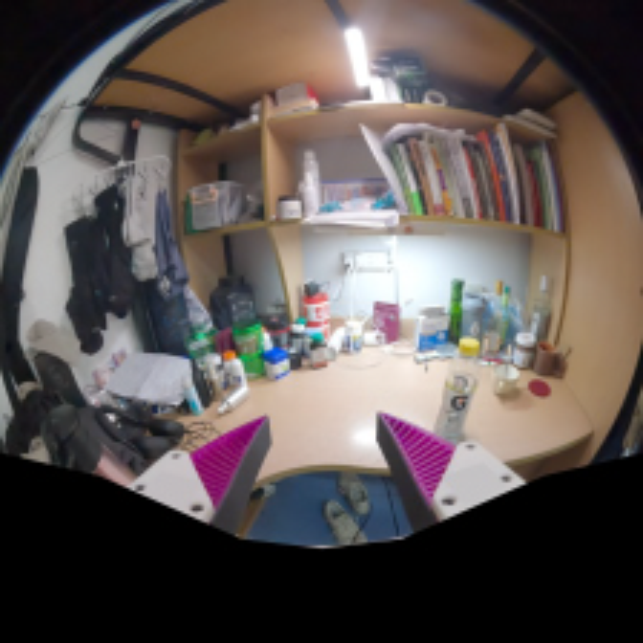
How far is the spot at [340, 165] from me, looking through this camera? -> The spot at [340, 165] sits about 89 centimetres away.
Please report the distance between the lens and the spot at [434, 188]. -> About 59 centimetres.
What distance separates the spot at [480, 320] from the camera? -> 74 centimetres or so.
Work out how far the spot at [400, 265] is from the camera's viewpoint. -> Close to 103 centimetres.
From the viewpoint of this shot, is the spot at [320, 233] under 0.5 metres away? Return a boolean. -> false
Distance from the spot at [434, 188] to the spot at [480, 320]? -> approx 46 centimetres
